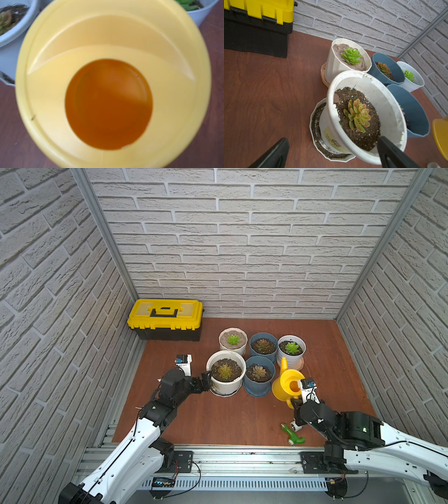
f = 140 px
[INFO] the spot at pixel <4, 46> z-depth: 205 mm
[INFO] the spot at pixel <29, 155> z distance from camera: 254 mm
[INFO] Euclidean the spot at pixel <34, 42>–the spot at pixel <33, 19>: 200 mm
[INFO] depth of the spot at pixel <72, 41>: 61 mm
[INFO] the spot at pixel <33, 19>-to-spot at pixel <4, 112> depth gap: 74 mm
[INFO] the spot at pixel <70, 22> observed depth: 61 mm
